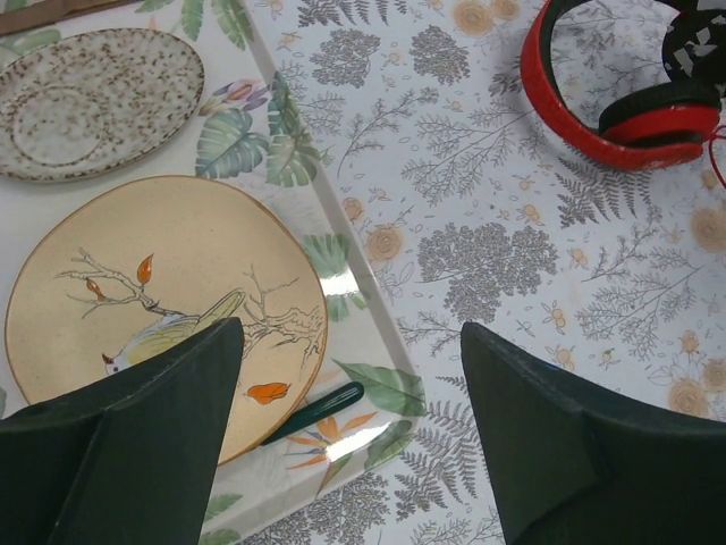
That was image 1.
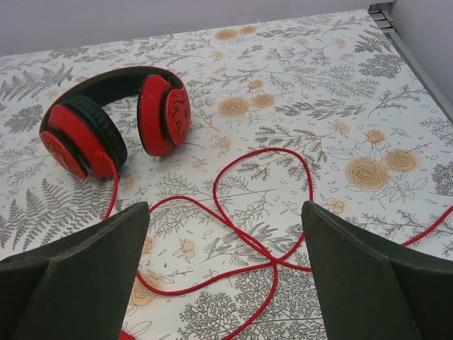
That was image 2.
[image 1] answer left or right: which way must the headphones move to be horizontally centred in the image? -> left
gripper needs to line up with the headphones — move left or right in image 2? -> left
